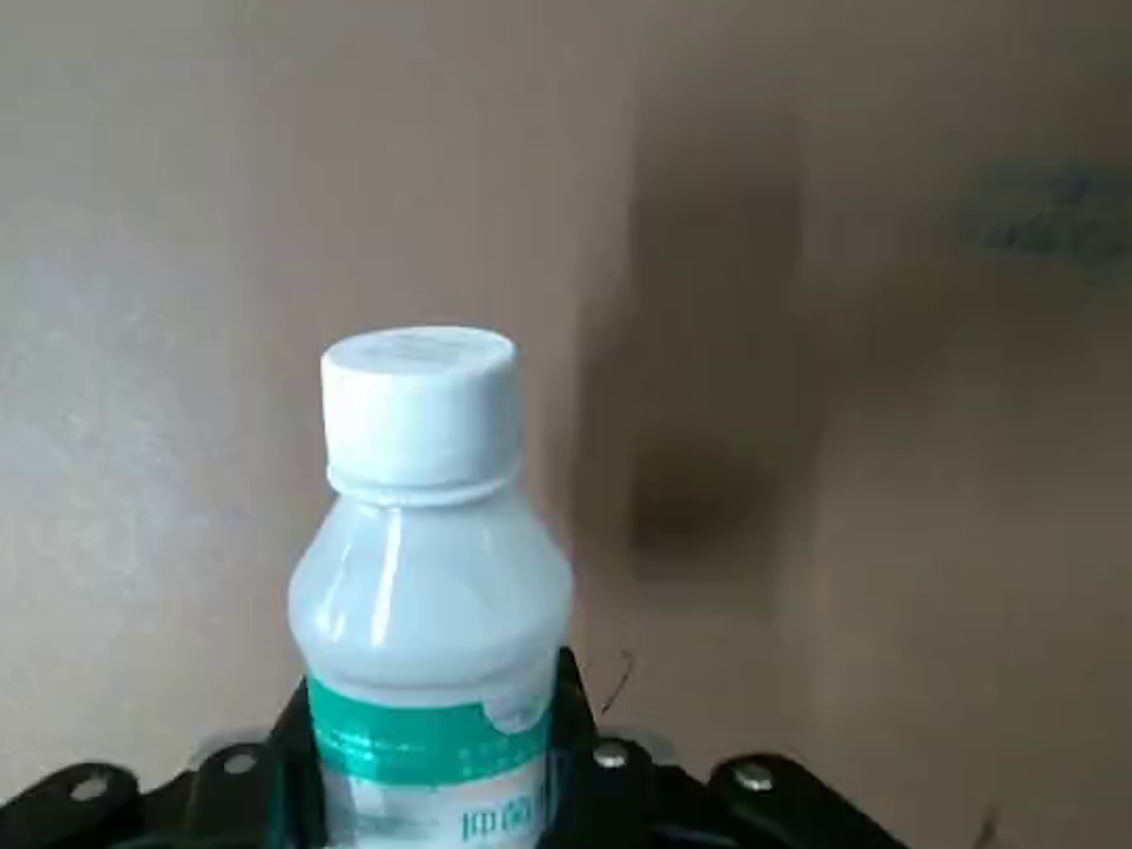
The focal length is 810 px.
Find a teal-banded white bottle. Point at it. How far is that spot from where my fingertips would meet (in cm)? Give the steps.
Where the fingertips would meet: at (450, 682), depth ≈ 15.6 cm
Teal-banded white bottle: at (430, 598), depth ≈ 11.0 cm
Ahead = object depth - fingertip depth = 11.0 - 15.6 = -4.6 cm
Right of the fingertips ≈ 0.0 cm
Down from the fingertips ≈ -2.7 cm
Total distance = √(ahead² + right² + down²) = √((-4.6)² + 0.0² + (-2.7)²) = 5.3 cm
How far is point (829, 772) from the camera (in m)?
0.21
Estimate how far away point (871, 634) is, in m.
0.20
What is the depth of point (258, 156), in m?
0.18
